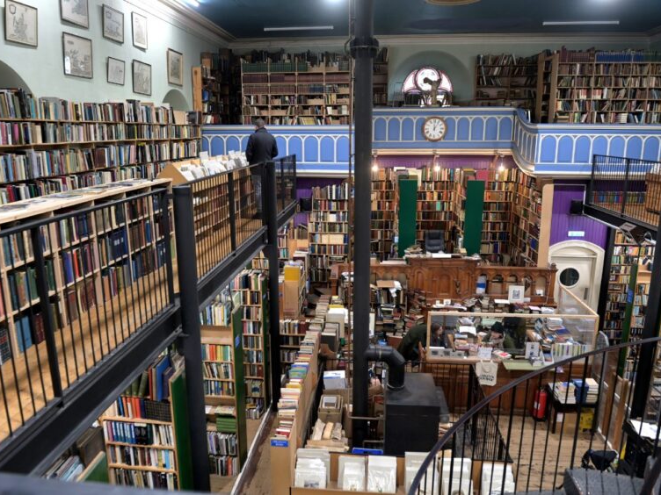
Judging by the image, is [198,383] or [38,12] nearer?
[198,383]

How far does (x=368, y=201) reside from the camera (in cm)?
609

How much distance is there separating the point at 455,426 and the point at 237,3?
1071 cm

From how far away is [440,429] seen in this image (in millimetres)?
6494

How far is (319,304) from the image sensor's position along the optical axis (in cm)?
956

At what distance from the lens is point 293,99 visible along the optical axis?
43.5 feet

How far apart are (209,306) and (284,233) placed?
464cm

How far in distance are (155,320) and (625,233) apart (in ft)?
26.3

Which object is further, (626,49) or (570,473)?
(626,49)

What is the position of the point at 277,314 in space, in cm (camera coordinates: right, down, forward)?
(-81, 102, 773)

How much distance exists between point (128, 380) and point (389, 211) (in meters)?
10.3

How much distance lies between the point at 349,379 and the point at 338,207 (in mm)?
6116

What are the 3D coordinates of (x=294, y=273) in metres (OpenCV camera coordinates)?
(-0.68, 0.50, 9.68)

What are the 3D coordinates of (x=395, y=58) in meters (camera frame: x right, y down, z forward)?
(1.93, -5.59, 15.06)

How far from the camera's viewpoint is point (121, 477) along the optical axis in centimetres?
586

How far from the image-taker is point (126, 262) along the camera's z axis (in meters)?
5.03

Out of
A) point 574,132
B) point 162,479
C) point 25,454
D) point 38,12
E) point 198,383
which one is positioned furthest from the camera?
point 574,132

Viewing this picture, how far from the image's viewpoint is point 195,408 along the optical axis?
466 centimetres

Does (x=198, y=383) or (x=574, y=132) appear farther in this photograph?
(x=574, y=132)

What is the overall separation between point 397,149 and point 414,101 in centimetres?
186

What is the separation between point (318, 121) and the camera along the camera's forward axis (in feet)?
43.6

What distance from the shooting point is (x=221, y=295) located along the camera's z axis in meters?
7.27

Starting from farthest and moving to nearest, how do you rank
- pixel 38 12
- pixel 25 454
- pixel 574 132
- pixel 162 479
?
pixel 574 132, pixel 38 12, pixel 162 479, pixel 25 454
